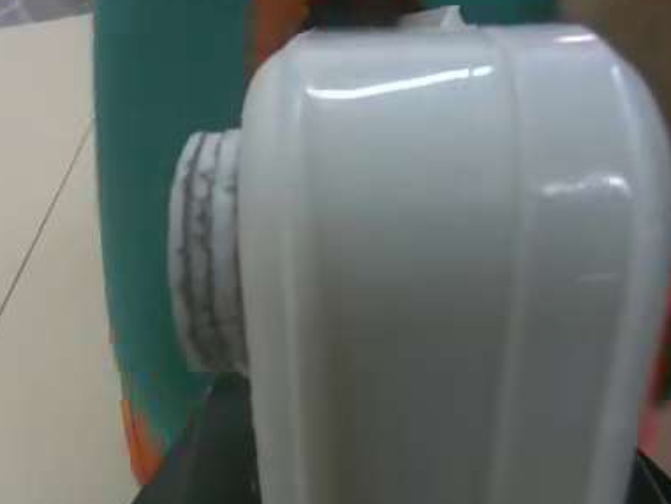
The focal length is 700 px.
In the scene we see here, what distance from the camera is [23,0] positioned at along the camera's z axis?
811 mm

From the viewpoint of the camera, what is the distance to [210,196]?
0.061 meters

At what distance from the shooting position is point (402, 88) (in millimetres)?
60

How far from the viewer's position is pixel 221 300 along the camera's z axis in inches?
2.39

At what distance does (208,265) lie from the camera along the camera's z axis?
6.1 centimetres
